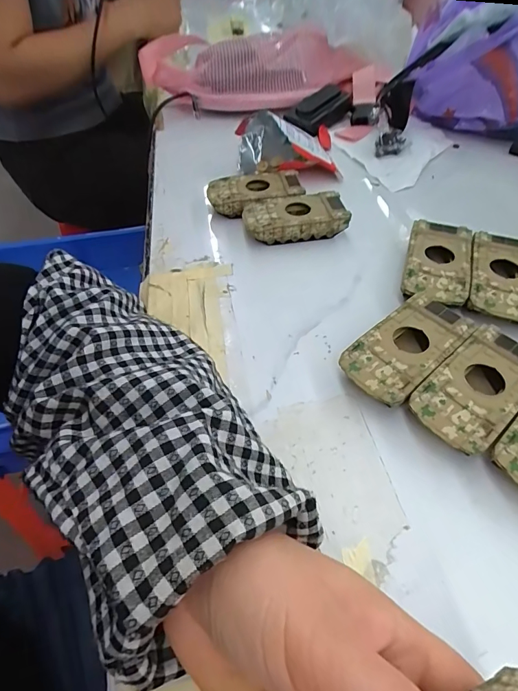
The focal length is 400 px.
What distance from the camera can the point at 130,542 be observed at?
0.138 m

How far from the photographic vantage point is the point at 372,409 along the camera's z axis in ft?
0.880

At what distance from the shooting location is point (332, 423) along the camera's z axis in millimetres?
263

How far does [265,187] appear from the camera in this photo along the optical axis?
41.6 centimetres

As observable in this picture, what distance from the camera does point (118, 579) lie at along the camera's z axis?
0.432ft

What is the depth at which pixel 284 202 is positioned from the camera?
0.395m

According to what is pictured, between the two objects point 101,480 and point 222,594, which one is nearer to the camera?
point 222,594

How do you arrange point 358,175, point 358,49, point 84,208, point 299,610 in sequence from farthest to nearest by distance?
point 84,208
point 358,49
point 358,175
point 299,610

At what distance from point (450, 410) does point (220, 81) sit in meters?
0.551

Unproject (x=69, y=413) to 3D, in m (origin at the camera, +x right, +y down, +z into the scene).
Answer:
(-0.097, 0.035, 0.205)

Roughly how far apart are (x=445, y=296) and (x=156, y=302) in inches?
9.20

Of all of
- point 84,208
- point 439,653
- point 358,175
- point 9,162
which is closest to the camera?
point 439,653

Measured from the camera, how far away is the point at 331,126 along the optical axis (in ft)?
1.799

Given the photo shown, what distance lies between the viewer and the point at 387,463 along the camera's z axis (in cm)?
24.4

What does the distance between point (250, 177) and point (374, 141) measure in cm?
19.3

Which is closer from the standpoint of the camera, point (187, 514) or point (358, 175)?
point (187, 514)

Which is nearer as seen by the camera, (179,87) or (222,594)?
(222,594)

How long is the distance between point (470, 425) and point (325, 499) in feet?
0.316

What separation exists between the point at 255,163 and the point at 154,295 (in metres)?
0.238

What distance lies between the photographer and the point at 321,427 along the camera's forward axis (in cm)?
26.1

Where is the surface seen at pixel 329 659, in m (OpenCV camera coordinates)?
(0.020, 0.087, 0.111)

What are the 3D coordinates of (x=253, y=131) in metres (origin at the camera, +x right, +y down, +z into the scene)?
(-0.007, -0.247, 0.463)

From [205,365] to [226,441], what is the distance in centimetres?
6.8
